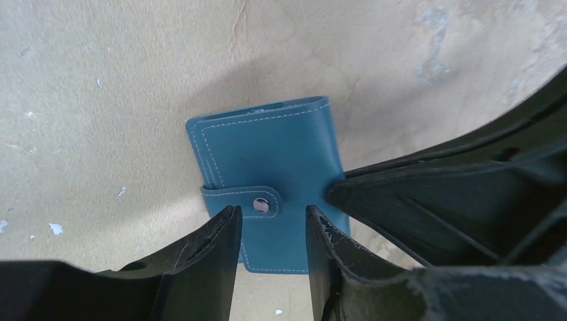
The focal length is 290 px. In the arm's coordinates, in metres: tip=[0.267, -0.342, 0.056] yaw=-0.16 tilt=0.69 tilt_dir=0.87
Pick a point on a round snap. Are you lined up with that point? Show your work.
Round snap: at (261, 204)
Going straight down, the gripper lands at: (265, 203)
Error right in the picture ≈ -0.002 m
Error up in the picture ≈ 0.000 m
Picture right, in the arm's axes = (cos(yaw), sin(yaw)) = (cos(-0.16), sin(-0.16)) = (0.987, -0.159)
Picture up, in the arm's axes = (-sin(yaw), cos(yaw)) = (0.159, 0.987)
Move = error right · picture right + error up · picture up = -0.002 · (0.987, -0.159) + 0.000 · (0.159, 0.987) = (-0.002, 0.000) m
New position = tip + move = (0.267, -0.342) + (-0.002, 0.000) = (0.265, -0.342) m
Distance to move = √((-0.002)² + 0.000²) = 0.002 m
Lined up (within 0.02 m)? 0.002 < 0.02, so yes
